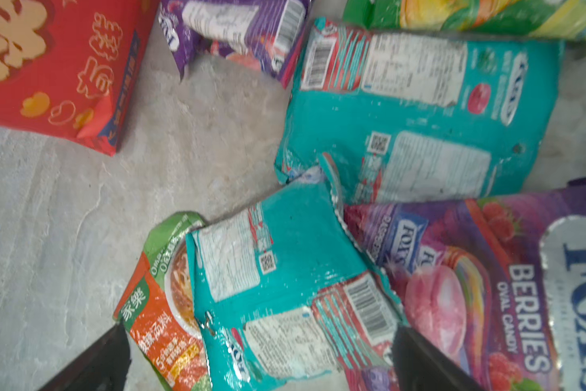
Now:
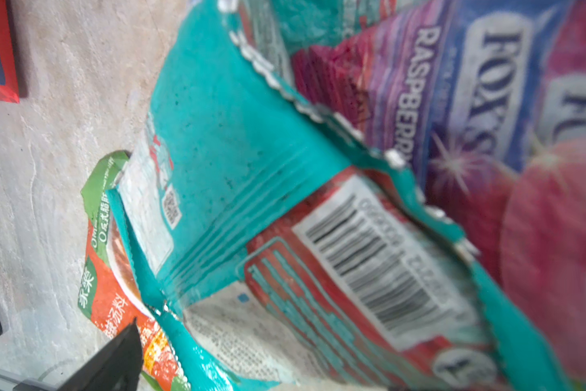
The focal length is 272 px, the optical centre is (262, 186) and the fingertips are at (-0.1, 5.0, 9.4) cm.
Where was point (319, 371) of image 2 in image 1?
[331, 358]
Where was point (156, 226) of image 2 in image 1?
[246, 269]
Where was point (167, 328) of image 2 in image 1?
[206, 339]
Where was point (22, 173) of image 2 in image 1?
[80, 202]
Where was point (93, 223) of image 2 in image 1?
[155, 256]
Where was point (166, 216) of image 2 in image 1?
[260, 266]
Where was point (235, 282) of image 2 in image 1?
[304, 306]
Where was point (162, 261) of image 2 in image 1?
[241, 289]
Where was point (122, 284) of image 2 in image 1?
[171, 305]
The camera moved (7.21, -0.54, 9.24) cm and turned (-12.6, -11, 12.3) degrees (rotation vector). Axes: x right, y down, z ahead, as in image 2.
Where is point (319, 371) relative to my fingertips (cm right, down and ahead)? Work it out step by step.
Same point in image 1: (331, 358)
Lens distortion: small, but non-square pixels can throw off triangulation
Depth ≈ 7.8 cm
Right of the camera ≈ 1.6 cm
Down from the camera ≈ 5.0 cm
Offset = (right, down, depth) - fingertips = (1.6, 5.0, 7.8) - (-0.1, 5.0, 9.4) = (1.7, 0.0, -1.6) cm
Between the fingers? yes
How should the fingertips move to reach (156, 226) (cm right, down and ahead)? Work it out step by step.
Same point in image 1: (246, 269)
Lens distortion: small
Without the rotation = (246, 269) rotated by (12.6, 11, -12.3) degrees = (309, 204)
Parallax in x = 309 - 156 = 153 px
Pixels from centre = 309 - 262 = 47 px
Depth = (focal length · move right - pixels from centre · move ahead) / parallax = (272 · 7.21 - 47 · 9.24) / 153 = (1961.12 - 434.28) / 153 = 1526.84 / 153 = 10.0 cm
Right of the camera = (x - centre x) · depth / focal length = (156 - 262) · 10.0 / 272 = -3.9 cm
Down from the camera = (y - centre y) · depth / focal length = (226 - 186) · 10.0 / 272 = 1.5 cm
Offset = (right, down, depth) - fingertips = (-3.9, 1.5, 10.0) - (-0.1, 5.0, 9.4) = (-3.8, -3.5, 0.6) cm
Between the fingers? no
